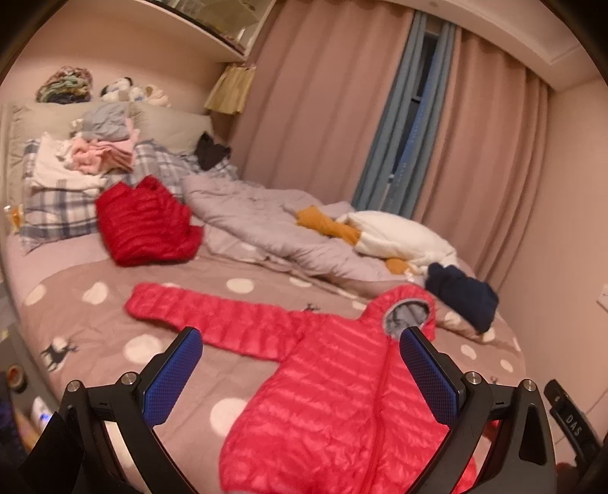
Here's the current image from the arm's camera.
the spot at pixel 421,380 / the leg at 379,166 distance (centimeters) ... No leg visible.
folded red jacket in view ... Yes.
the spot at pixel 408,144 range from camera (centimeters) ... 121.0
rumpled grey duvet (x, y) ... 258,224
